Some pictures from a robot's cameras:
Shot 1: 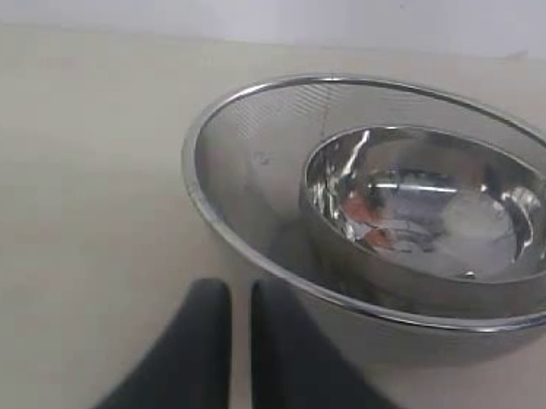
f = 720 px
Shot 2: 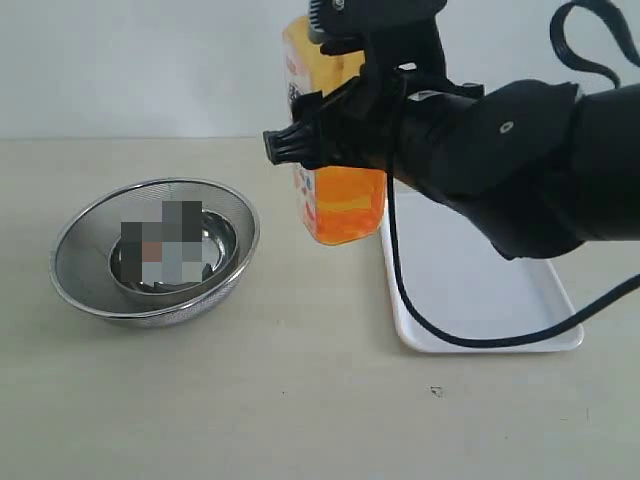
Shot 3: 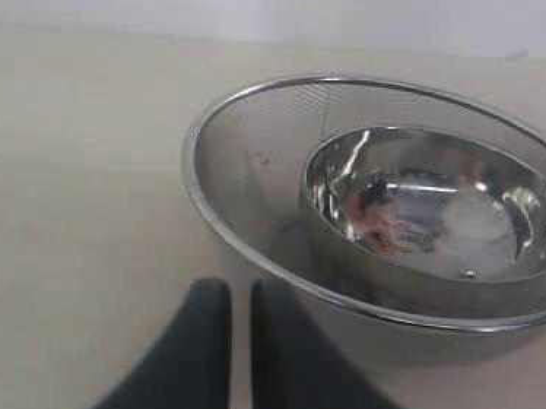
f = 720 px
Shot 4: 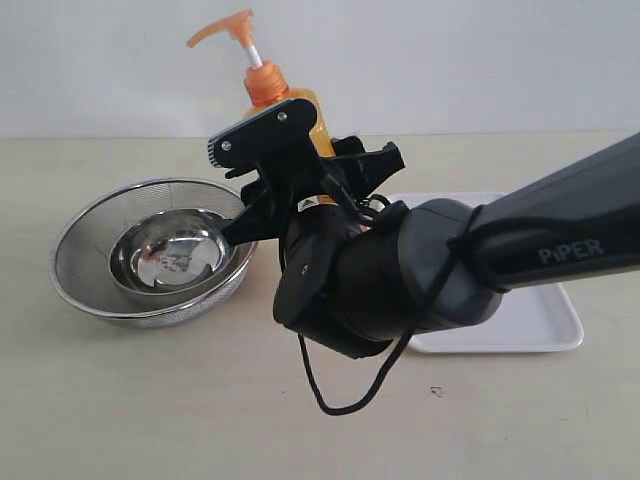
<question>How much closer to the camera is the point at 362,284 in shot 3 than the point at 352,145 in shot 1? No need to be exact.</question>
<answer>5 centimeters</answer>
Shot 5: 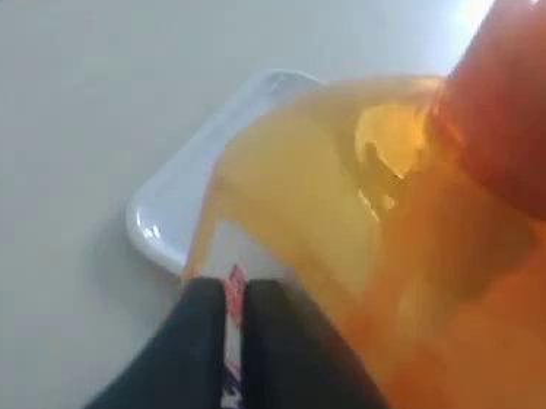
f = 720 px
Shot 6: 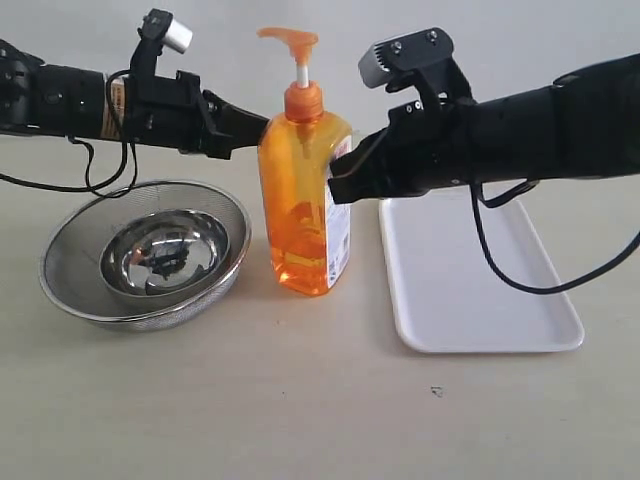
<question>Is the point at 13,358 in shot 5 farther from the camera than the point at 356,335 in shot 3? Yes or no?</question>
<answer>yes</answer>
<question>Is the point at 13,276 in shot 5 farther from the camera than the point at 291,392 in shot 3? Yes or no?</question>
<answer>yes</answer>
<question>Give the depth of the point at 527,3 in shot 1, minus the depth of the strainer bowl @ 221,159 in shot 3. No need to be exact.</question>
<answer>37 centimeters</answer>
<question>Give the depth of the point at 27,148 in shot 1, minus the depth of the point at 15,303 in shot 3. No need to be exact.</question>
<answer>12 centimeters</answer>
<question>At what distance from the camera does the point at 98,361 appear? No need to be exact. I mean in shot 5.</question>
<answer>31 centimeters</answer>
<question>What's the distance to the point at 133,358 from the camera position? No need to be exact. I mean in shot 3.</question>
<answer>34 centimeters</answer>
